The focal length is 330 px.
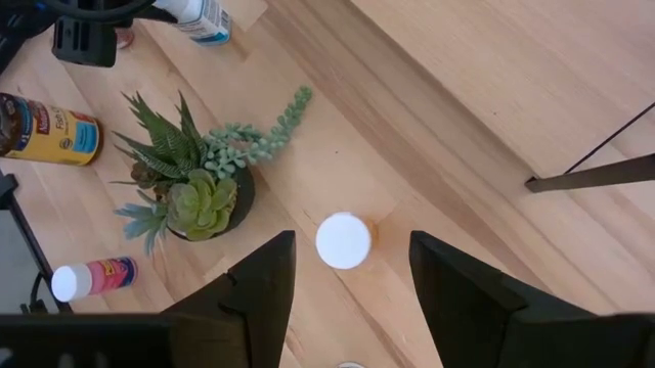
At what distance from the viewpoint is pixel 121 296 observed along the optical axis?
427 mm

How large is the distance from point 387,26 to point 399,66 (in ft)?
0.16

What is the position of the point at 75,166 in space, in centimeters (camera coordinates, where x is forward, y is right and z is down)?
(47.1, -35.9, -3.0)

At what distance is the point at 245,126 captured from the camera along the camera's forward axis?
383 mm

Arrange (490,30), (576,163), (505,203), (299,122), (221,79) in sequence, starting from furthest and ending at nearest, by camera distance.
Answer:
(221,79)
(299,122)
(505,203)
(490,30)
(576,163)

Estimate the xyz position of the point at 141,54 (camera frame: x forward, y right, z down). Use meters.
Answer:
(0.444, -0.248, -0.178)

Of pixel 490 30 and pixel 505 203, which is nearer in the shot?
pixel 490 30

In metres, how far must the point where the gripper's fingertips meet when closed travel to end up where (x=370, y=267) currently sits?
0.23

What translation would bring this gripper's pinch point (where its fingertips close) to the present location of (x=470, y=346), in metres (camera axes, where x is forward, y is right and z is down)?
(-0.038, 0.021, 0.016)

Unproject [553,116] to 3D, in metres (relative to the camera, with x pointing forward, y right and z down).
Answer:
(0.247, 0.170, -0.053)

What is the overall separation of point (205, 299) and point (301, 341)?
1.032 feet

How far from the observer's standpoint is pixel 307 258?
34.8 centimetres

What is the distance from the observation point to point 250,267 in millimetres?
77

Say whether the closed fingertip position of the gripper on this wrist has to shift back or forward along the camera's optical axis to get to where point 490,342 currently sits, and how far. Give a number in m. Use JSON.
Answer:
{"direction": "back", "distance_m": 0.045}

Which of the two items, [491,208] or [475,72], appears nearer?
[475,72]

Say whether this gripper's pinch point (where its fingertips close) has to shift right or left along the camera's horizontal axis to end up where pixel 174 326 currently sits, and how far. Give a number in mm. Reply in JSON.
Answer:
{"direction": "left", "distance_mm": 27}

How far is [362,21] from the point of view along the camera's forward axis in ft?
1.13

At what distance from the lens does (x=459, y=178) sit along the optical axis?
0.31m

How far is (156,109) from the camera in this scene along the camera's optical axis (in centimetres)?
42.8

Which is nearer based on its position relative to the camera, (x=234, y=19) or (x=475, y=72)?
(x=475, y=72)

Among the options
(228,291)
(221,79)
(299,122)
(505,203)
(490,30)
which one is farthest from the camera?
(221,79)

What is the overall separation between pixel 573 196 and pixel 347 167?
199 mm

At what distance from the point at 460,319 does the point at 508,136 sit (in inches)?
8.77

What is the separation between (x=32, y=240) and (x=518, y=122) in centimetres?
64.5

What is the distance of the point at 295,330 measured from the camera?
34.8 centimetres

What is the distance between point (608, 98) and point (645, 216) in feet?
0.34

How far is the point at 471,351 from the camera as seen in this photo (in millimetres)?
71
